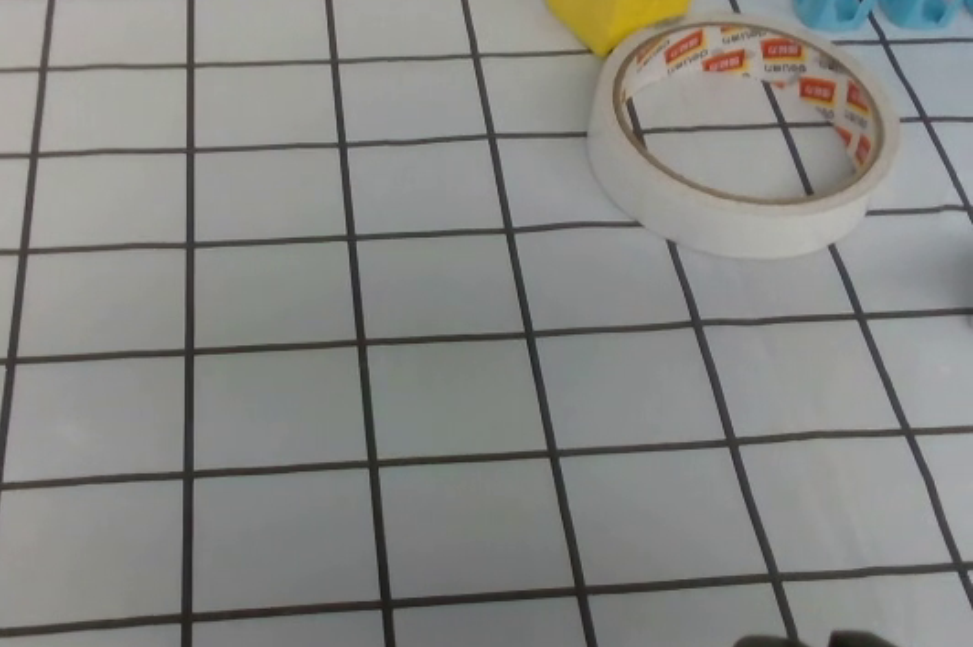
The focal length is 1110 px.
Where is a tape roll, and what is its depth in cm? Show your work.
Pixel: (743, 139)
Endpoints: (594, 100), (888, 174)
Span in the image = sqrt((888 - 594)**2 + (174 - 100)**2) = 303 px
True span ~ 9.3 cm
Distance = focal length * true span / span in the image = 1110 * 9.3 / 303 = 34.1 cm
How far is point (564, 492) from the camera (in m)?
0.297
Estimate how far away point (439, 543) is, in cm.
28.7
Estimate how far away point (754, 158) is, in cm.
37.2
